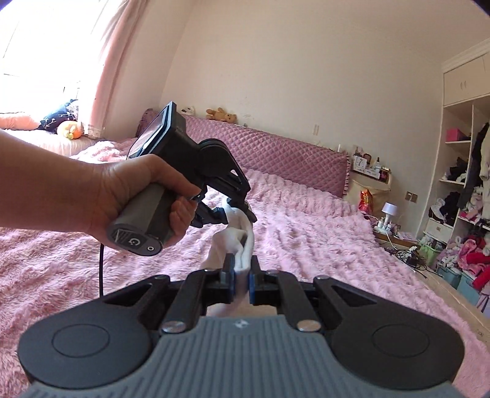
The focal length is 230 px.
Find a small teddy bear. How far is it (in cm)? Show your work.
Position in the image: (220, 115)
Edge pixels: (206, 112), (237, 117)
Size in the image = √((237 − 206)² + (117 − 112)²) = 31 px
True size ≈ 30.4 cm
Distance = focal length × true size / size in the image = 230 × 30.4 / 31 = 225.5 cm
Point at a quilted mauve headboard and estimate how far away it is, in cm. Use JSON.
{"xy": [318, 167], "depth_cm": 184.3}
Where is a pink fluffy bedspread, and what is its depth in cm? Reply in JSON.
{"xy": [310, 227], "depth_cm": 105.0}
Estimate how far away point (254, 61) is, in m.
2.012
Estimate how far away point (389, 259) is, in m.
0.814
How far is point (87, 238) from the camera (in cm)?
38.2
